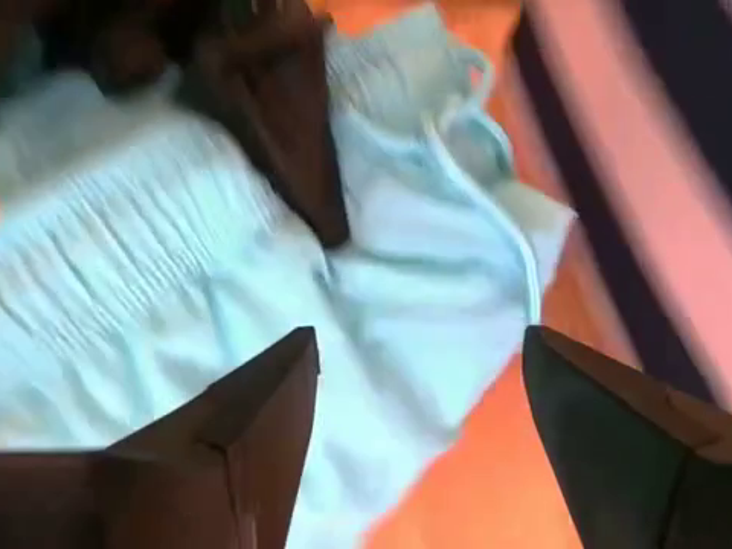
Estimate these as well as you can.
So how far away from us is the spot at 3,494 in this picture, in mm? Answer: Approximately 35 mm.
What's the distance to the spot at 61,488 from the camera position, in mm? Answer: Approximately 34 mm.
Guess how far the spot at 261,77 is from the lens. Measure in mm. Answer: Approximately 169 mm.
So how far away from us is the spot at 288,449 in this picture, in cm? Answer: Approximately 8.2 cm.
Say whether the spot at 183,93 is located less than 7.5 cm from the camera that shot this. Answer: No.
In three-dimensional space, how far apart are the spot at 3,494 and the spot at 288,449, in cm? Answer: Approximately 5.1 cm.
